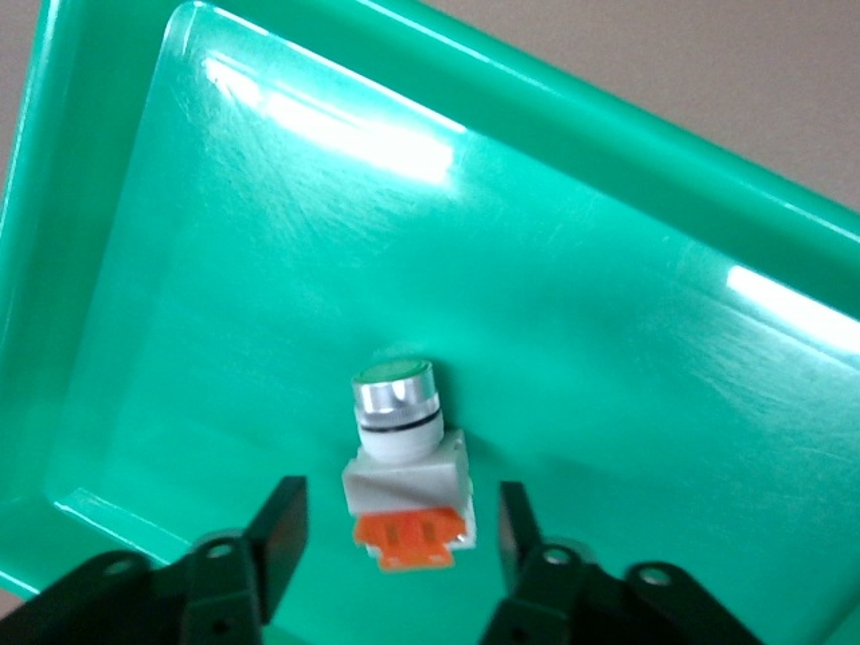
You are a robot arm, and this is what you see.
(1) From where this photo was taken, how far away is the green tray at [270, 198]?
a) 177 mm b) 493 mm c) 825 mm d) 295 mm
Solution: a
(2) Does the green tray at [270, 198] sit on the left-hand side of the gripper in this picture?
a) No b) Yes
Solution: b
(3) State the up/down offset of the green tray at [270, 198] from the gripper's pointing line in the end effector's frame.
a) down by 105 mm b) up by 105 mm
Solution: b
